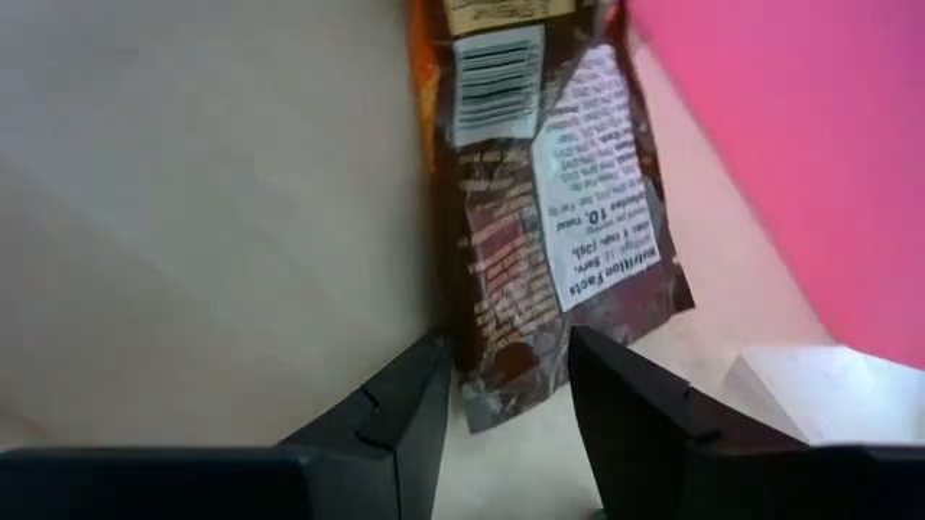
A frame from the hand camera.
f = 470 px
Tell me how far into the scene the brown packet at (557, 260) sits, measured from the camera. Answer in inches. Answer in a sentence.
Answer:
It's about 4 inches away.
am I lined up on the brown packet to within 2 inches
(yes/no)
Answer:
Yes
